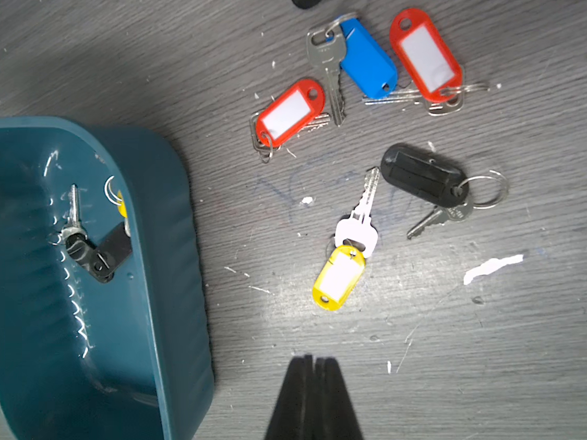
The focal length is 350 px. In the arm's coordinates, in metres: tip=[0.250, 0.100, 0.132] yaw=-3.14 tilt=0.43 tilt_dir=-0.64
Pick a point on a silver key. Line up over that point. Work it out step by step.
Silver key: at (445, 214)
Going straight down, the gripper lands at: (398, 220)
Gap right in the picture ≈ 0.027 m
Gap up in the picture ≈ 0.008 m
Picture right, in the arm's axes = (cos(yaw), sin(yaw)) = (cos(-3.14), sin(-3.14)) = (-1.000, -0.002)
Picture up, in the arm's axes = (-sin(yaw), cos(yaw)) = (0.002, -1.000)
Move = gap right × picture right + gap up × picture up = 0.027 × (-1.000, -0.002) + 0.008 × (0.002, -1.000) = (-0.027, -0.008) m
Target = tip + move = (0.250, 0.100) + (-0.027, -0.008) = (0.223, 0.092) m
Distance to move = √((-0.027)² + (-0.008)²) = 0.028 m
Lined up before the move (within 0.02 m)? 0.028 ≥ 0.02, so no
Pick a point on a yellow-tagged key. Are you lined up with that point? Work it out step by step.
Yellow-tagged key: at (337, 279)
Going straight down, the gripper lands at: (398, 220)
Gap right in the picture ≈ -0.035 m
Gap up in the picture ≈ -0.039 m
Picture right, in the arm's axes = (cos(yaw), sin(yaw)) = (cos(-3.14), sin(-3.14)) = (-1.000, -0.002)
Picture up, in the arm's axes = (-sin(yaw), cos(yaw)) = (0.002, -1.000)
Move = gap right × picture right + gap up × picture up = -0.035 × (-1.000, -0.002) + (-0.039) × (0.002, -1.000) = (0.035, 0.039) m
Target = tip + move = (0.250, 0.100) + (0.035, 0.039) = (0.285, 0.139) m
Distance to move = √(0.035² + 0.039²) = 0.052 m
Lined up (within 0.02 m)? 0.052 ≥ 0.02, so no
